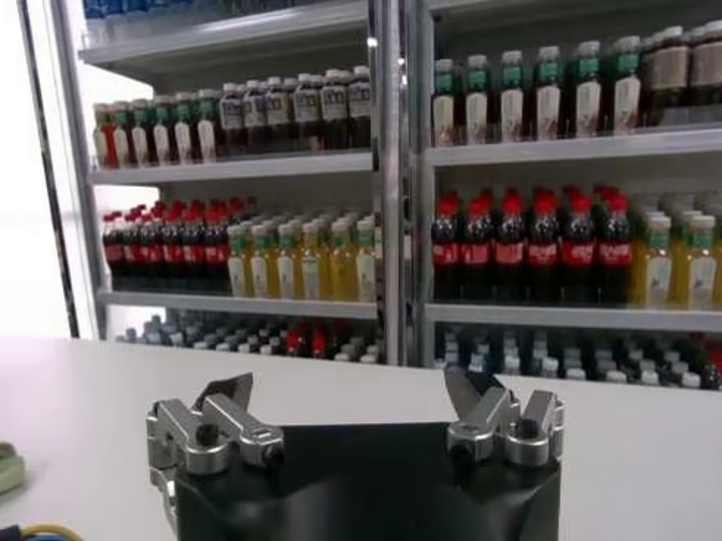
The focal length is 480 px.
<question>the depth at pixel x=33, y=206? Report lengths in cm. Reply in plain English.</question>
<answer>In this image, the depth of pixel x=33, y=206 is roughly 221.0 cm.</answer>
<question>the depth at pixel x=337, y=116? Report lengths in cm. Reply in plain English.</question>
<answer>In this image, the depth of pixel x=337, y=116 is roughly 116.5 cm.</answer>
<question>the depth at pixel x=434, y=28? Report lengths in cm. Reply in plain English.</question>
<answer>In this image, the depth of pixel x=434, y=28 is roughly 112.7 cm.</answer>
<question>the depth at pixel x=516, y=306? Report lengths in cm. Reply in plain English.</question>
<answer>In this image, the depth of pixel x=516, y=306 is roughly 107.5 cm.</answer>
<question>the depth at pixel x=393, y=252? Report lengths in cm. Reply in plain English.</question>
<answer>In this image, the depth of pixel x=393, y=252 is roughly 102.8 cm.</answer>
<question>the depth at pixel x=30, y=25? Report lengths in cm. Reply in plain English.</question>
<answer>In this image, the depth of pixel x=30, y=25 is roughly 120.4 cm.</answer>
